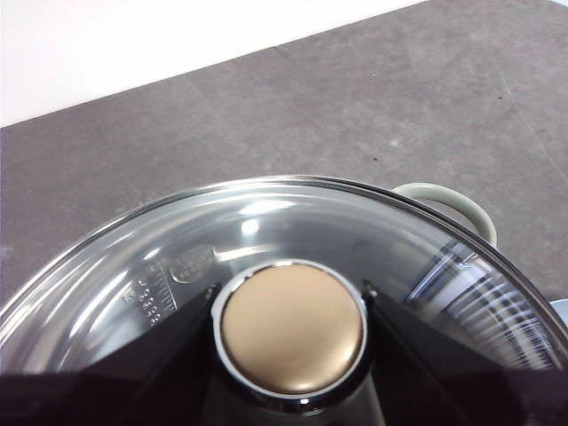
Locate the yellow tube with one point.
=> yellow tube not found
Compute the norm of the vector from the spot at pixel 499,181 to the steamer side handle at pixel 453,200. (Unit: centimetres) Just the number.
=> 21.8
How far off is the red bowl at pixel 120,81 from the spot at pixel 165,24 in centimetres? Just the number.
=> not in the image
